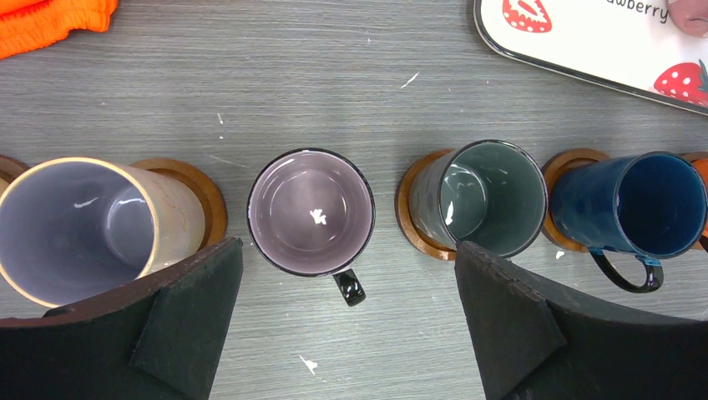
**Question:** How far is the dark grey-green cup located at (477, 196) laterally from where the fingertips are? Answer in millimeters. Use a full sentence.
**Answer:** Lining my fingers up with the dark grey-green cup located at (477, 196) takes a sideways move of 126 mm right.

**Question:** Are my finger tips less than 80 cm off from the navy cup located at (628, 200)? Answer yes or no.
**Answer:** yes

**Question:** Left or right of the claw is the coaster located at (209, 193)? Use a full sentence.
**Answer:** The side of the gripper that the coaster located at (209, 193) is on is the left.

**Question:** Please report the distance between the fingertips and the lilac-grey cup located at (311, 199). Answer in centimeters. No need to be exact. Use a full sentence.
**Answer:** The gap between the jaw tips and the lilac-grey cup located at (311, 199) is about 20 cm.

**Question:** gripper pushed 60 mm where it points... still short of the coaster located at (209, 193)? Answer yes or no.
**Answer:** yes

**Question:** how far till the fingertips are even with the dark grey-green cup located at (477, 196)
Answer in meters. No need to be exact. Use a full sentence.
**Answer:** The along-axis distance from the fingertips to the dark grey-green cup located at (477, 196) works out to 0.15 m.

